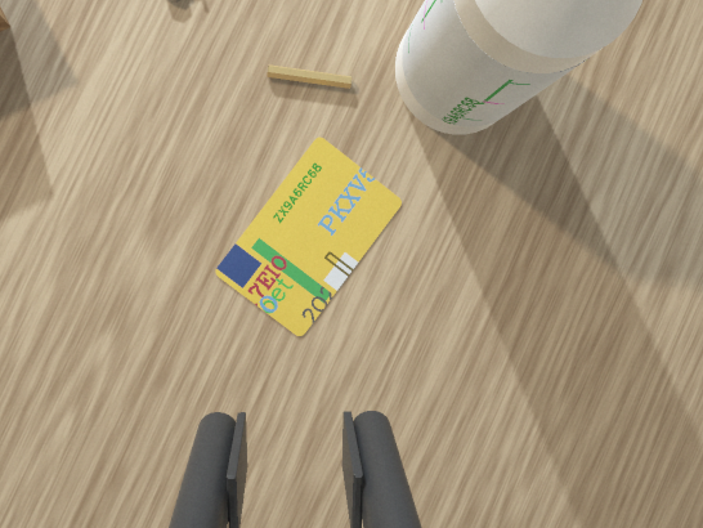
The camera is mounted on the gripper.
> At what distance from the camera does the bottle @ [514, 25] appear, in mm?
About 210 millimetres
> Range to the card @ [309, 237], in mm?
About 303 millimetres
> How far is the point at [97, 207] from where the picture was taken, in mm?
About 288 millimetres
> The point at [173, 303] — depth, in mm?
About 291 millimetres
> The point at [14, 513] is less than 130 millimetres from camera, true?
No
